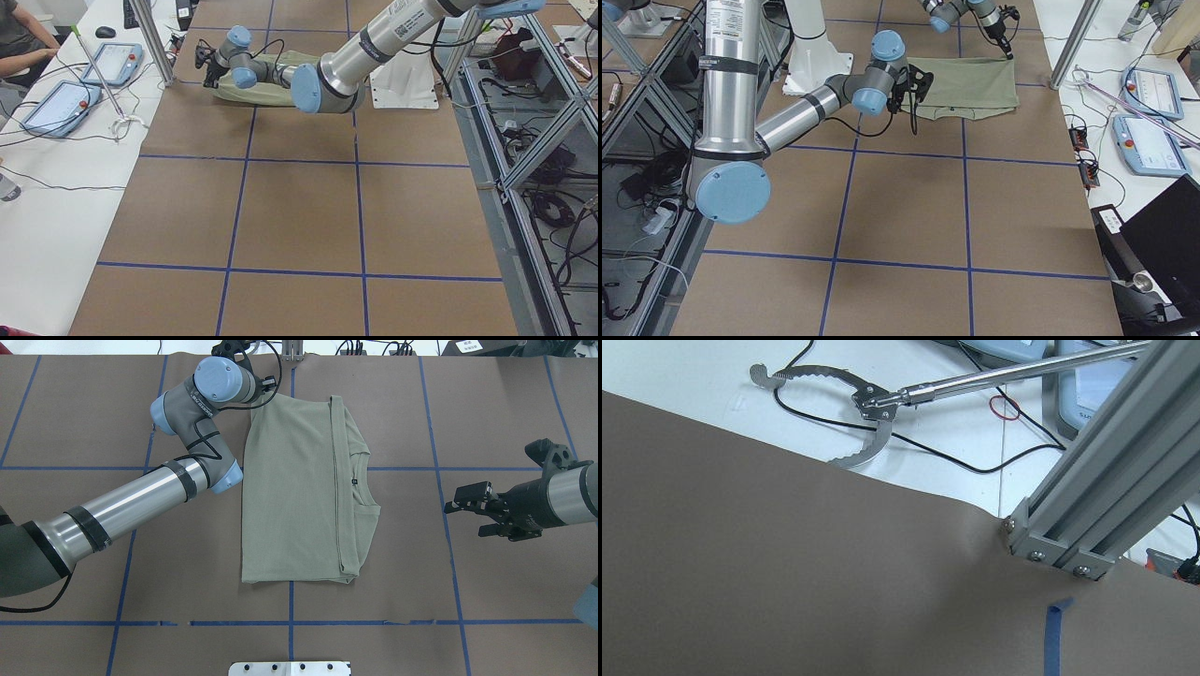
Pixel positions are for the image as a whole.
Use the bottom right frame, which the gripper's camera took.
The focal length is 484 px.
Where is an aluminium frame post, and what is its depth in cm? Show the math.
Pixel: (1096, 458)
Opposite edges: (1094, 416), (1192, 496)
Size in the image = sqrt((1192 - 1094)**2 + (496 - 416)**2) = 127 px
True size ~ 6.6 cm
Distance = focal length * true size / size in the image = 484 * 6.6 / 127 = 25.2 cm
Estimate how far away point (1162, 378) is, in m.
0.208
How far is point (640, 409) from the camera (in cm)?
29.0
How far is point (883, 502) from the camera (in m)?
0.306
